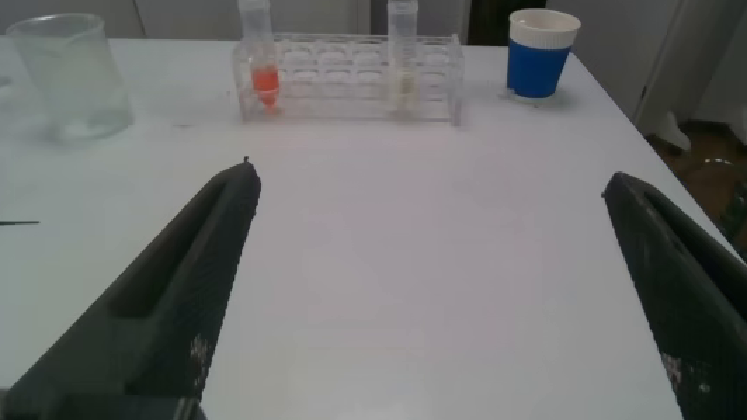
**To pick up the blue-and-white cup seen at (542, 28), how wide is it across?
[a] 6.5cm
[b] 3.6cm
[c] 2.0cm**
a

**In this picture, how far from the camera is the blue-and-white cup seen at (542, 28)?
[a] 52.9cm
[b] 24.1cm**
a

